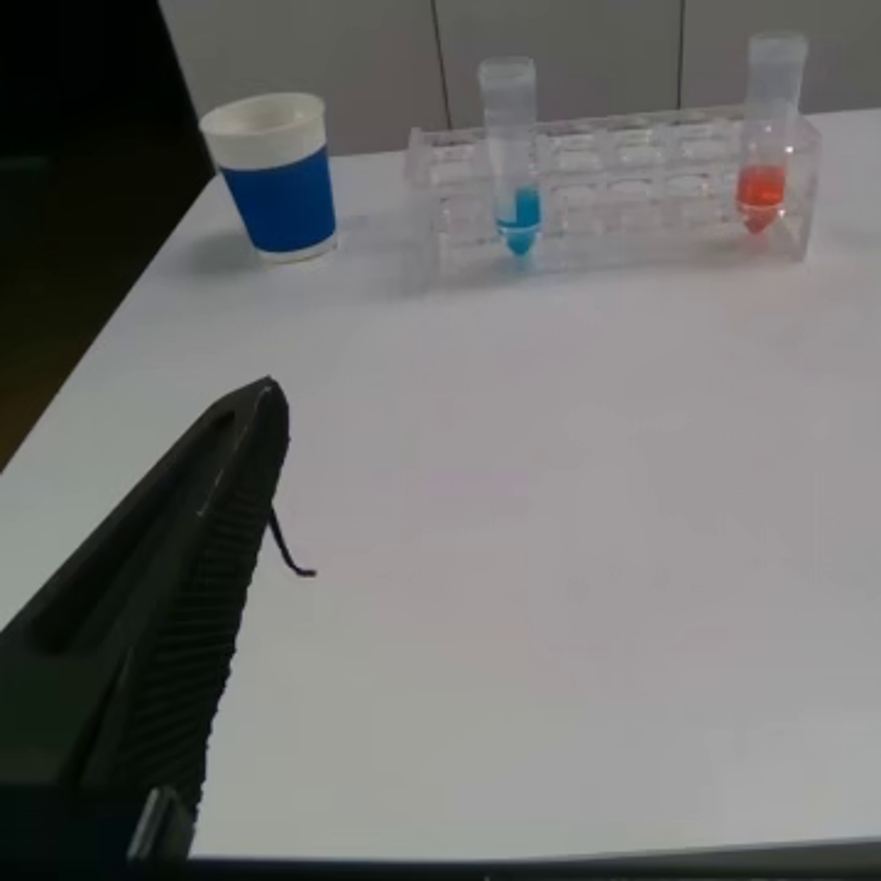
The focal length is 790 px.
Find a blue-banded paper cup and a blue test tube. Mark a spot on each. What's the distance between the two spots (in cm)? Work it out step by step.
Blue-banded paper cup: at (265, 133), depth ≈ 47.4 cm
Blue test tube: at (505, 72), depth ≈ 43.4 cm
Difference across the image ≈ 14.6 cm
Depth difference = 47.4 - 43.4 = 4.0 cm
Total distance = sqrt(difference across the image^2 + depth difference^2) = sqrt(14.6^2 + 4.0^2) = 15.1 cm
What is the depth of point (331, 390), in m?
0.422
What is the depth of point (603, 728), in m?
0.265
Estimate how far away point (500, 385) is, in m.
0.413
